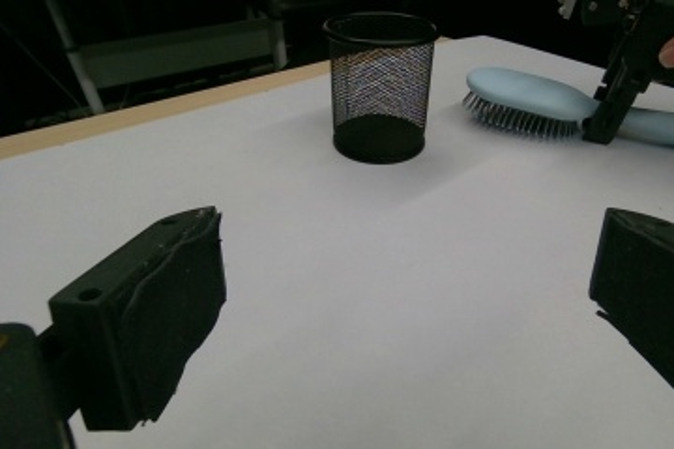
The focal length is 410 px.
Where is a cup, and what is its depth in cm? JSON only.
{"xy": [380, 42], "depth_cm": 27.8}
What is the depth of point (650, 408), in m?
0.186
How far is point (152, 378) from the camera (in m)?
0.067
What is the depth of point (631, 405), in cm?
18.7
